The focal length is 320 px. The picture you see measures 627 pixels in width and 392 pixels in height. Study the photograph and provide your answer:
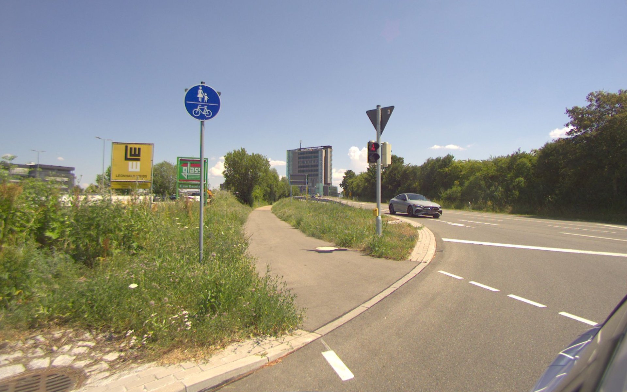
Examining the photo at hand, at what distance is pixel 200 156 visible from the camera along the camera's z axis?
19138 millimetres

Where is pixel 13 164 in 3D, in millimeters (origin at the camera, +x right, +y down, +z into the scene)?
(-6265, -564, 6873)

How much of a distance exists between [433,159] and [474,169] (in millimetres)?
10082

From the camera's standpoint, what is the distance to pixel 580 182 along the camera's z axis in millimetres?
31089

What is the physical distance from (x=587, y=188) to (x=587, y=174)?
3644 millimetres

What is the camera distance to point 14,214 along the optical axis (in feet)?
22.1

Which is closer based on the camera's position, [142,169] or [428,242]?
[428,242]

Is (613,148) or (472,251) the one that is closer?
(472,251)

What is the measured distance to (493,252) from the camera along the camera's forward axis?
7771mm

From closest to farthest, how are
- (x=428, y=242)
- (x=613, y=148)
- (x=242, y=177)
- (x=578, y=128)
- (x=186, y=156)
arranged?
1. (x=428, y=242)
2. (x=186, y=156)
3. (x=613, y=148)
4. (x=578, y=128)
5. (x=242, y=177)

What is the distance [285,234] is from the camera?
13329 millimetres

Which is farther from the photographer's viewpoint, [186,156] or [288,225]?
[186,156]

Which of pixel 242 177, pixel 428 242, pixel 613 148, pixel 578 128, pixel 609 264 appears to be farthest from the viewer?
pixel 242 177

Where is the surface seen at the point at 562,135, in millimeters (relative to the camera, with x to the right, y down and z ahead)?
(22970, -4924, 29380)

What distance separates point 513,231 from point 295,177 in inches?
1137

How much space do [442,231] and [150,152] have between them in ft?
33.6

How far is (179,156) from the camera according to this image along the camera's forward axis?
18978 mm

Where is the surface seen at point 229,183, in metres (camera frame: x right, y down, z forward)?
(-10.80, -1.11, 44.06)

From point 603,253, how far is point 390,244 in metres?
4.92

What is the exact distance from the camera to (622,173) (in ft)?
84.4

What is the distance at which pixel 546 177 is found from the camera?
1286 inches

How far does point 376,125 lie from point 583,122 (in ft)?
91.6

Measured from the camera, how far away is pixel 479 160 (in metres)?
46.2
